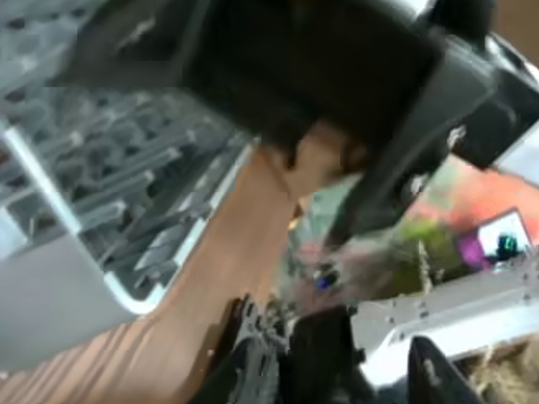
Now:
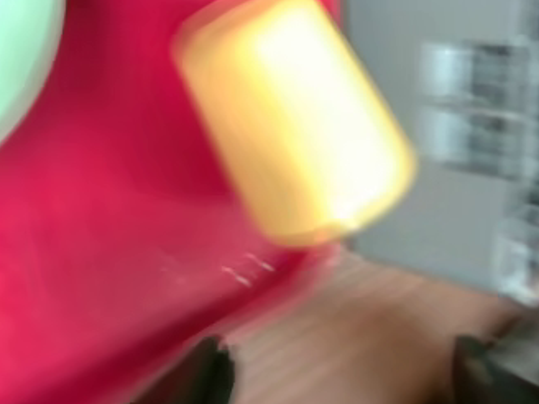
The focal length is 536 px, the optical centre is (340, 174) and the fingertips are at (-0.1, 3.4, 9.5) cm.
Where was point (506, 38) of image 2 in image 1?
out of view
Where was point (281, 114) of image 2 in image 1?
out of view
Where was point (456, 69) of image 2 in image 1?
out of view
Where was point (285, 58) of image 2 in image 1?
out of view
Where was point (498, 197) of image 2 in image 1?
[70, 252]
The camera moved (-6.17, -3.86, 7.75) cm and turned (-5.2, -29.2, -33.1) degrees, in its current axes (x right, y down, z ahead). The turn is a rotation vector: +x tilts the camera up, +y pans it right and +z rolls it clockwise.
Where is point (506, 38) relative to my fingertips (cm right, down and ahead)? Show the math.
In image 1: out of view, so can't triangulate
Depth ≈ 23.2 cm
Right of the camera = (x − centre x) × depth ÷ focal length = (506 − 340) × 23.2 ÷ 536 = 7.2 cm
Down from the camera = (y − centre y) × depth ÷ focal length = (38 − 174) × 23.2 ÷ 536 = -5.9 cm
From the fingertips = (right, down, depth) − fingertips = (7.2, -5.9, 23.2) − (-0.1, 3.4, 9.5) = (7.3, -9.3, 13.7) cm
Between the fingers? no
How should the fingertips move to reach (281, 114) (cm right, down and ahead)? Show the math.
In image 1: out of view, so can't triangulate
Depth ≈ 16.4 cm
Right of the camera = (x − centre x) × depth ÷ focal length = (281 − 340) × 16.4 ÷ 536 = -1.8 cm
Down from the camera = (y − centre y) × depth ÷ focal length = (114 − 174) × 16.4 ÷ 536 = -1.8 cm
From the fingertips = (right, down, depth) − fingertips = (-1.8, -1.8, 16.4) − (-0.1, 3.4, 9.5) = (-1.7, -5.2, 6.9) cm
Between the fingers? no
